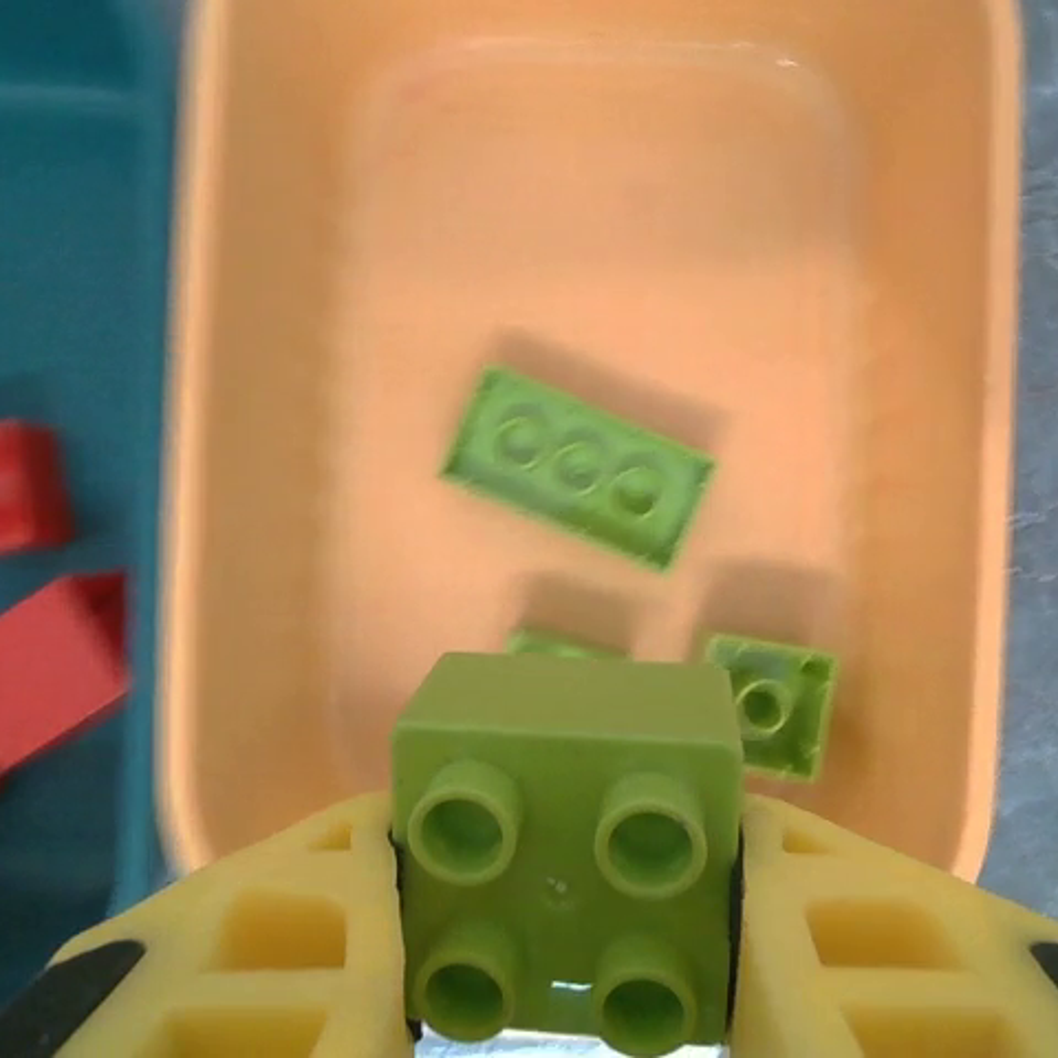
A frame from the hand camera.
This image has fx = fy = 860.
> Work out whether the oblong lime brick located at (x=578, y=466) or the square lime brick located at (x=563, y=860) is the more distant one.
The oblong lime brick.
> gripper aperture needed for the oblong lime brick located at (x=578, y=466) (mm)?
30 millimetres.
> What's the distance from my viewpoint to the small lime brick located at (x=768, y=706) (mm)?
210 millimetres.
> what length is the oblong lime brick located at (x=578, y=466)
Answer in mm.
63 millimetres.
